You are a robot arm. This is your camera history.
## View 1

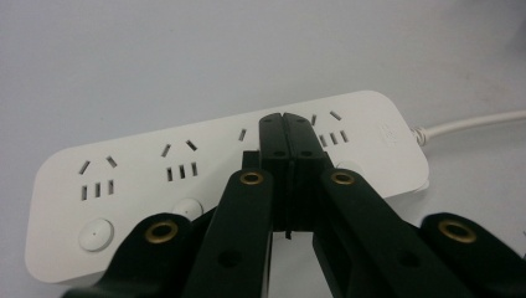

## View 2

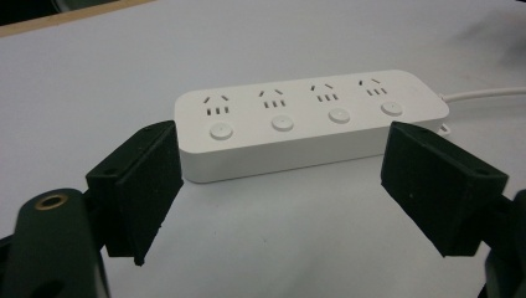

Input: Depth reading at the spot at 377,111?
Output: The spot at 377,111 sits about 19.9 cm away.
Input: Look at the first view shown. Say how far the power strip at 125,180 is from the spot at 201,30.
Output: Estimated: 15.8 cm.
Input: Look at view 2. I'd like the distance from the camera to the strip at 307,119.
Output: 19.2 cm.
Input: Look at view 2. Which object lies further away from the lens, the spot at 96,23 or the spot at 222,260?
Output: Looks like the spot at 96,23.
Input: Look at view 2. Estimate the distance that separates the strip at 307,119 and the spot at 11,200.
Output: They're about 20.9 cm apart.
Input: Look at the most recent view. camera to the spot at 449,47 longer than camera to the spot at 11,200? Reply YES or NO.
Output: YES.
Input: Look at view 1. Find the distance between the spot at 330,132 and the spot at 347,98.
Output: My estimate is 2.7 cm.
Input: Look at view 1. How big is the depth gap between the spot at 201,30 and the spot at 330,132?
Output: It's 8.3 cm deeper.
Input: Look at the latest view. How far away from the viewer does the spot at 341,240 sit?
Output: It's 16.1 cm away.
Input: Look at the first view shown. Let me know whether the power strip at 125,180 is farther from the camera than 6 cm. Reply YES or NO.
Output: YES.
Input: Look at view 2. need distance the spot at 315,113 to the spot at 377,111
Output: About 4.7 cm, straight-line.
